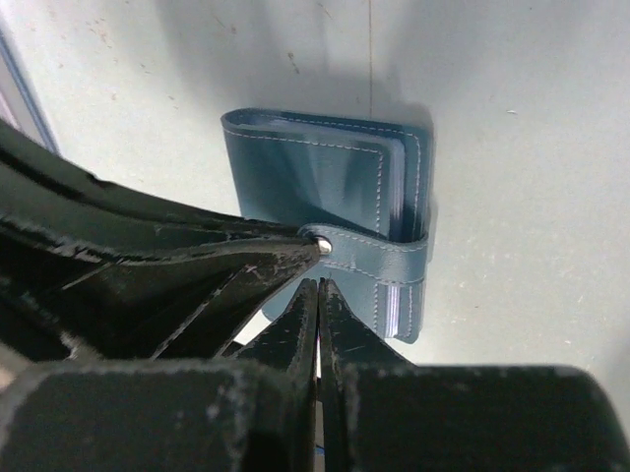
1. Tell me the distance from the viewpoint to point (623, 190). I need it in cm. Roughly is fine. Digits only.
12
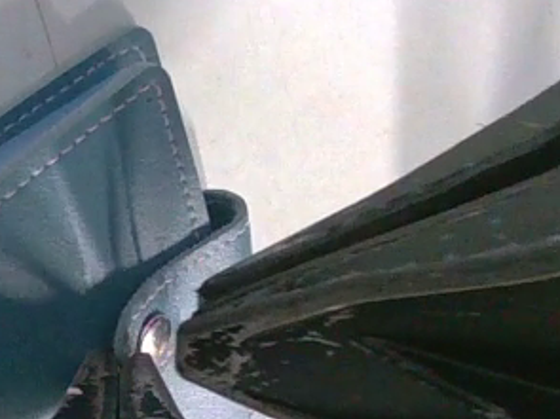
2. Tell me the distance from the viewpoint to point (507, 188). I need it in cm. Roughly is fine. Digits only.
11
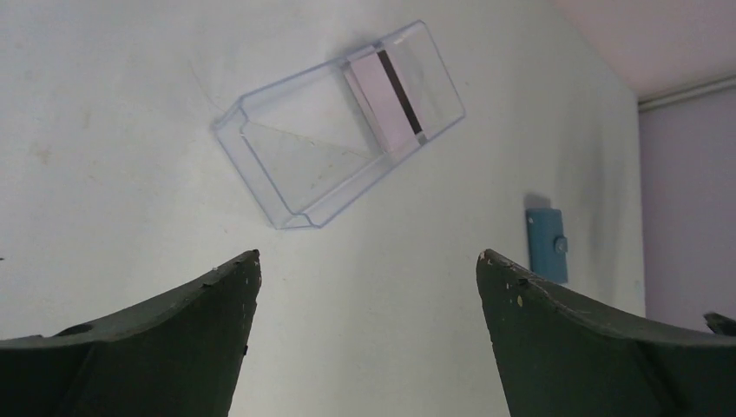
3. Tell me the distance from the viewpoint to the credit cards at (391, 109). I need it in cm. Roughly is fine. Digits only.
36
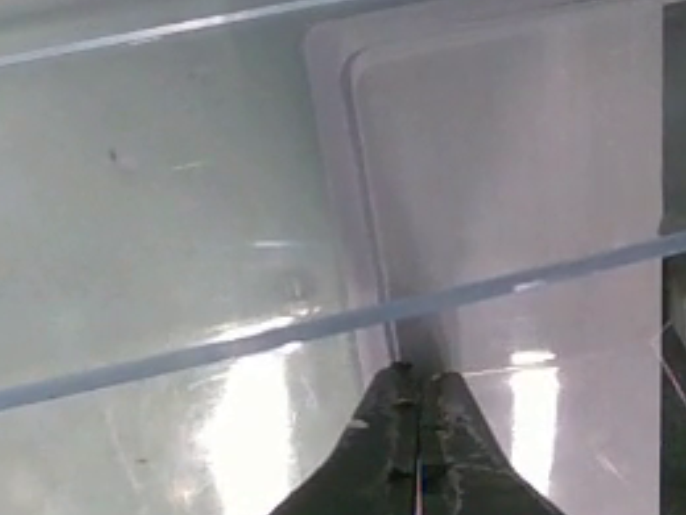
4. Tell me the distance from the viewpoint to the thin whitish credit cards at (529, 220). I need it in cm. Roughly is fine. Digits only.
14
